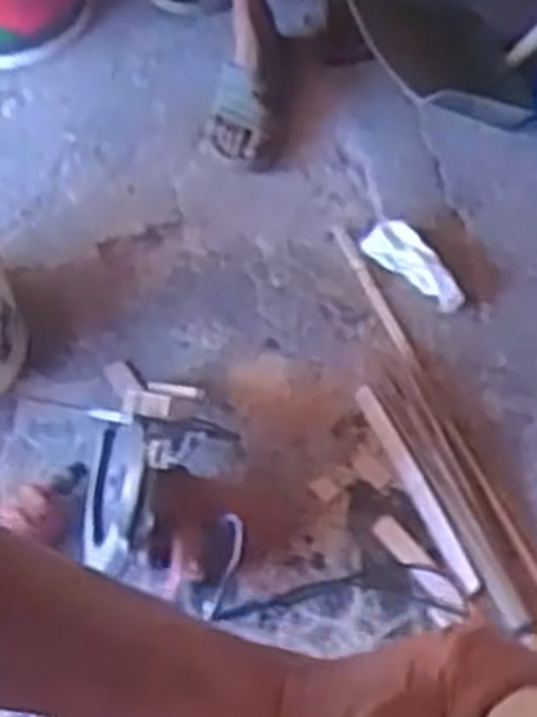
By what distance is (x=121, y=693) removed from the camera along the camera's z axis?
446 mm

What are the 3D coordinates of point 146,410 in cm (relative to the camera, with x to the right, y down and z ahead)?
(-13.7, 5.9, 133.1)

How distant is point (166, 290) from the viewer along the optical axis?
5.498 feet

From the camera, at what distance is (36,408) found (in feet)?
5.104

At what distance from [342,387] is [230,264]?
267 millimetres

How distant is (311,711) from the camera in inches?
16.12

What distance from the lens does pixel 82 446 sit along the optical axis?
1.559 m

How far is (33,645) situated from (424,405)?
3.823 ft

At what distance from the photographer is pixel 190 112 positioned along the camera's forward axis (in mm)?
1853

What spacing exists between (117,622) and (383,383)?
46.03 inches

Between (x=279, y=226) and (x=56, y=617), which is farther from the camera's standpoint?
(x=279, y=226)

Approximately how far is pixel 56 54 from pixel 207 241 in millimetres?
405

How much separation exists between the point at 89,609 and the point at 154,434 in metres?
0.840

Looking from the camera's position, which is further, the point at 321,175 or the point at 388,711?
the point at 321,175

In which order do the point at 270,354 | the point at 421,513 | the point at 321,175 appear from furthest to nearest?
1. the point at 321,175
2. the point at 270,354
3. the point at 421,513

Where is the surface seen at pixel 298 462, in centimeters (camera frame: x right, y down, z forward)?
(3.9, 13.5, 152.4)

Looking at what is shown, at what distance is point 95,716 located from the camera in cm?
45.8

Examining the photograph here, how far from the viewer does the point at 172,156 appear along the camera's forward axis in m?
1.846

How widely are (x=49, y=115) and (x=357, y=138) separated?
48.0 centimetres

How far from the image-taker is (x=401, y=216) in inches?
68.10

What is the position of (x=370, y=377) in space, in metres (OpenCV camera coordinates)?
(0.140, 0.026, 1.608)

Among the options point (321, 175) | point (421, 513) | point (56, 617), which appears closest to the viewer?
point (56, 617)

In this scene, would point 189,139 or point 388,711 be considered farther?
point 189,139
